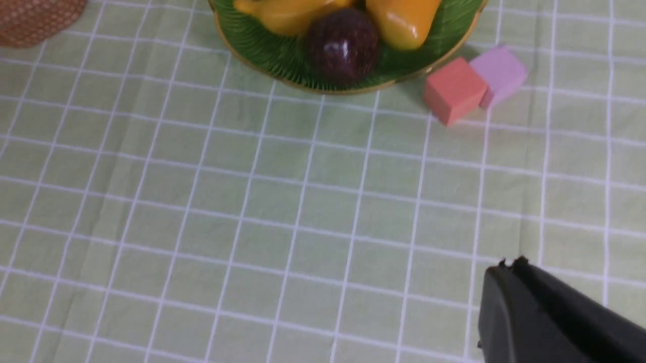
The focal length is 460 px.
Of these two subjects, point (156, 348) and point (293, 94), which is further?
point (293, 94)

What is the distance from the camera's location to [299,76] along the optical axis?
403mm

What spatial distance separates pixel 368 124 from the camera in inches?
15.61

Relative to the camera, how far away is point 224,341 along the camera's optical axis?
0.358 meters

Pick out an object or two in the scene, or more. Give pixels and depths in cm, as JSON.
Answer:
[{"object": "plate", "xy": [282, 61], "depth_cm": 41.7}]

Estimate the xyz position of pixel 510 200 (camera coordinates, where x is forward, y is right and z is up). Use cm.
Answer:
(36.4, 14.1, -0.9)

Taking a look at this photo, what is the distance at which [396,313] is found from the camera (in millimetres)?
348

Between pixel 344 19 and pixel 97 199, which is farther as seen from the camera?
pixel 97 199

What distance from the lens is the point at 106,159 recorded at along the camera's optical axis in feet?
1.360

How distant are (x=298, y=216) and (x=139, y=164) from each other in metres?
0.154

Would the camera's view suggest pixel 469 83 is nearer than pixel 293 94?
Yes

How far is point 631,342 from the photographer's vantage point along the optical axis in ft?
0.263

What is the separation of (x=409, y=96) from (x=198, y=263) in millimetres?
229

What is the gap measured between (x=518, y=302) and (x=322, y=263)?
28.1 centimetres

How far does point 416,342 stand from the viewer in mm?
339

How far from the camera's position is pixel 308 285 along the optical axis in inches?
14.28

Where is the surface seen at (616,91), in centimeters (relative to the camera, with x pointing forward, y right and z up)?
(38.2, 23.6, 8.2)

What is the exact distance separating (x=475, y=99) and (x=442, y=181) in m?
0.070
